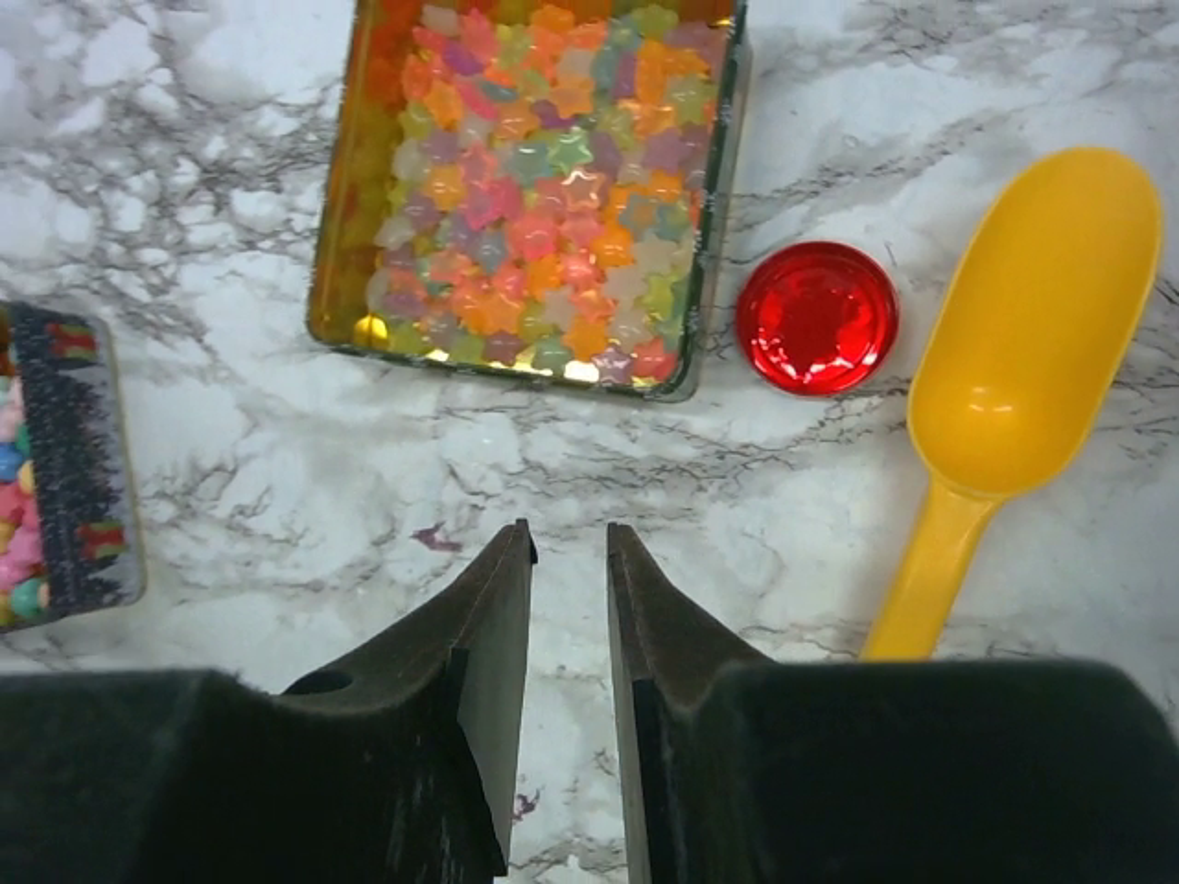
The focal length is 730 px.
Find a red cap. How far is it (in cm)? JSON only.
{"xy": [817, 308], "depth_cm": 30.5}
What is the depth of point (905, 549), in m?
0.270
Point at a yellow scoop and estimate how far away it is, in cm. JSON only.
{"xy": [1050, 290], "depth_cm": 24.0}
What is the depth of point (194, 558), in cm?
39.8
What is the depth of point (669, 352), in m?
0.314
